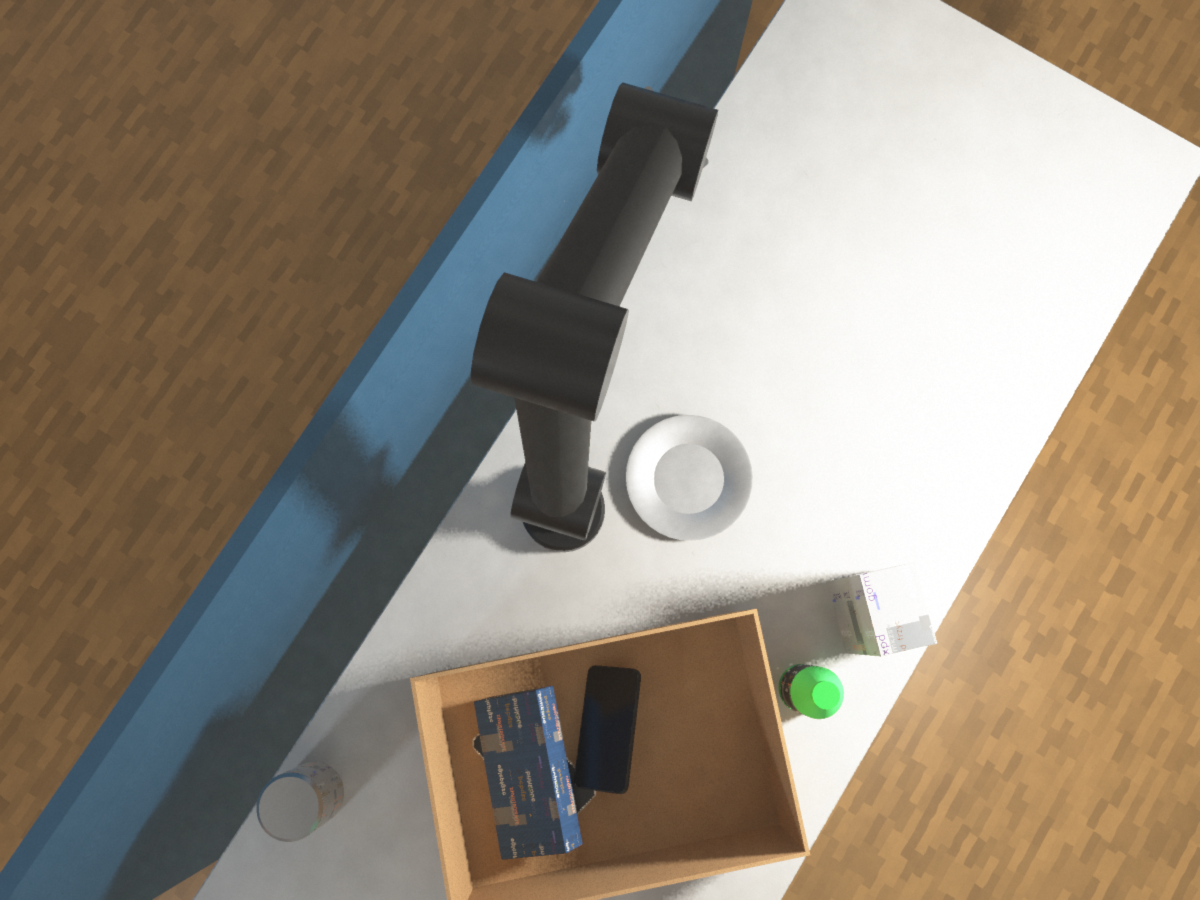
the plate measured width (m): 0.16
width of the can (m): 0.07
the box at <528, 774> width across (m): 0.10
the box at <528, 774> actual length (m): 0.18
